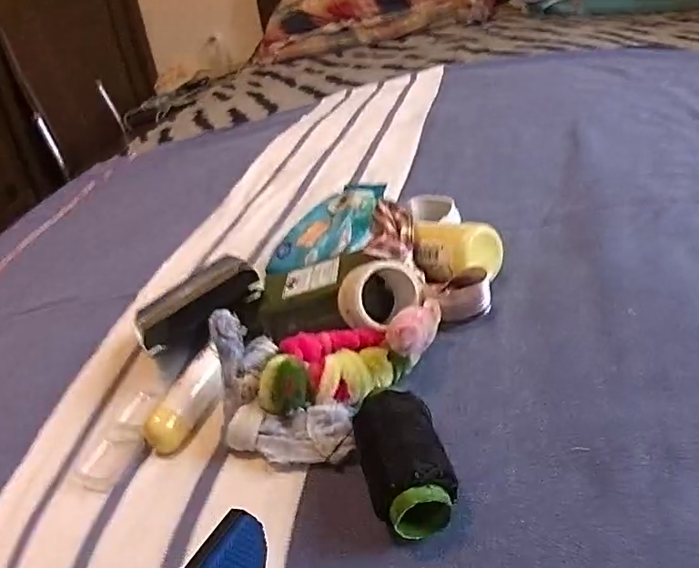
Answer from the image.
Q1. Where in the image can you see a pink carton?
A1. I can't answer that: there isn't a pink carton in the photo.

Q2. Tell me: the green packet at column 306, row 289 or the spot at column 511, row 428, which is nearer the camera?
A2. The spot at column 511, row 428.

